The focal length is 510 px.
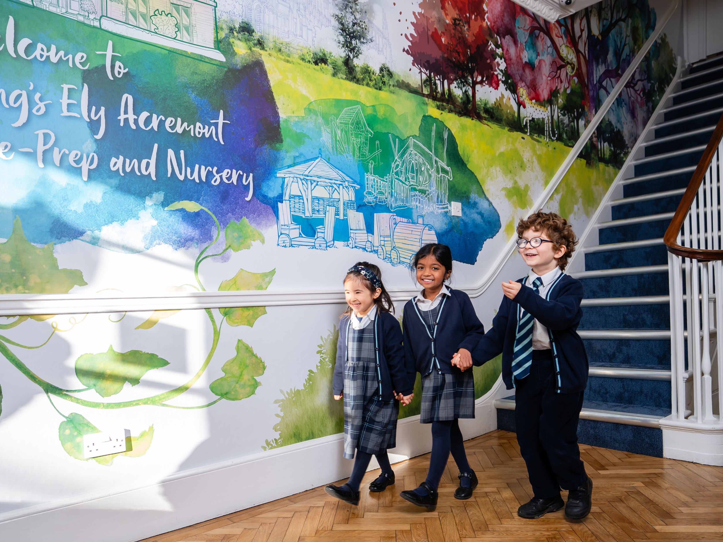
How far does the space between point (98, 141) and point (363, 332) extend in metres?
1.26

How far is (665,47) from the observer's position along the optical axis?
17.9ft

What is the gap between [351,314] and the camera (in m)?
2.30

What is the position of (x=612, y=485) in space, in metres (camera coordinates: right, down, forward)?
(1.04, 0.89, 2.17)

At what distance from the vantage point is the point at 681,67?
5710 millimetres

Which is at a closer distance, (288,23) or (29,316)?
(29,316)

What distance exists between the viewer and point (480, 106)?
3.29m

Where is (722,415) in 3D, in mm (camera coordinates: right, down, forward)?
(1688, 677, 2468)

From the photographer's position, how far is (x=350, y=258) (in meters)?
2.52

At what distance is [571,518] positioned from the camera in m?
1.87

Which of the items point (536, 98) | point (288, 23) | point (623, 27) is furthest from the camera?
point (623, 27)

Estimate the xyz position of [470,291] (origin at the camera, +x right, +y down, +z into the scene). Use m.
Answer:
(0.66, 0.13, 3.16)

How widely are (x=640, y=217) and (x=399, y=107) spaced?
2.35 meters

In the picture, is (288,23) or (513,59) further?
(513,59)

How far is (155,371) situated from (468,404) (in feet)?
4.13

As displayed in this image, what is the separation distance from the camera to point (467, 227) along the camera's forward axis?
3.17 meters

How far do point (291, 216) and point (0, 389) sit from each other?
124 cm

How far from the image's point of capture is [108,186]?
179cm

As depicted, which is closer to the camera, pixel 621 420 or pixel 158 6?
pixel 158 6

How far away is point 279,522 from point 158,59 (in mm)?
1798

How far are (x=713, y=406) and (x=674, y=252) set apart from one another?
3.21 feet

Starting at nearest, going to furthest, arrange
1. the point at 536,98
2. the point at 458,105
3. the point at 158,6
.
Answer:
the point at 158,6 → the point at 458,105 → the point at 536,98

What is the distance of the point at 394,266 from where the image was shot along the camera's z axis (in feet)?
8.98
